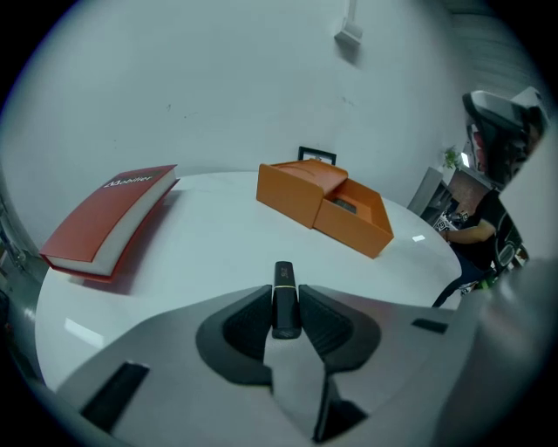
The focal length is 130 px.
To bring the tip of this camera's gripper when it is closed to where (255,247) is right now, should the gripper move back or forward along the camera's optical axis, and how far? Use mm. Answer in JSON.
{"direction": "forward", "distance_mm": 79}

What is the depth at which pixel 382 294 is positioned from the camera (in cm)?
15.0

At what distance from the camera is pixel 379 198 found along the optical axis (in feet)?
1.060

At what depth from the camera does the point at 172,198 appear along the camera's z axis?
249 millimetres

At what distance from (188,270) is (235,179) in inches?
11.79

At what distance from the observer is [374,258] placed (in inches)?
8.10

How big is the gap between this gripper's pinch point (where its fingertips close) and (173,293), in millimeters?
132

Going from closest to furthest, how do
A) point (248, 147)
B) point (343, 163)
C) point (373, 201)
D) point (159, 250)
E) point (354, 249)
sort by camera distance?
point (159, 250)
point (354, 249)
point (373, 201)
point (248, 147)
point (343, 163)

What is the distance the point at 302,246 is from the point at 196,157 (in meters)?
0.431

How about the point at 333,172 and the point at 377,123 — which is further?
the point at 377,123

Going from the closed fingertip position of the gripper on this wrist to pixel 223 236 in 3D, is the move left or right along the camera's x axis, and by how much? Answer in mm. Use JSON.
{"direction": "left", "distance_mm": 97}

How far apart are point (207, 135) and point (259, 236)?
14.66 inches

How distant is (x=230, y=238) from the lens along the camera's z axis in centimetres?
19.4

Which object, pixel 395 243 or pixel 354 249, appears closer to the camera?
pixel 354 249

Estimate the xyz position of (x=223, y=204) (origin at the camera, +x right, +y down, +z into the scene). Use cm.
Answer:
(-12.0, -3.7, 26.1)

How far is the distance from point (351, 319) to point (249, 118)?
484 mm

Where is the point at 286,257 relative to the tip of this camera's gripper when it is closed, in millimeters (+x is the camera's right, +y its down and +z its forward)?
(0, -3, 74)

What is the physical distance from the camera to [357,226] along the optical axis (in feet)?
0.641

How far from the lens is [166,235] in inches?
6.78

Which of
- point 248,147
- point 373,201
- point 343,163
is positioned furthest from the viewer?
point 343,163

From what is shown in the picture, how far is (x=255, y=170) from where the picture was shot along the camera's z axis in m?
0.445

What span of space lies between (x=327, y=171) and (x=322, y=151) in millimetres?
157

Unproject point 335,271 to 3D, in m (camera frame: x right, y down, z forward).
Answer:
(0.078, 0.071, 0.175)

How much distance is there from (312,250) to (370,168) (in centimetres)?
61.0

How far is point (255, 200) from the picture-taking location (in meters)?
0.293

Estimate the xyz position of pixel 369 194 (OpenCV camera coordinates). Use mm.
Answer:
(270, -87, 355)

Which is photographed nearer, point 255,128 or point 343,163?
point 255,128
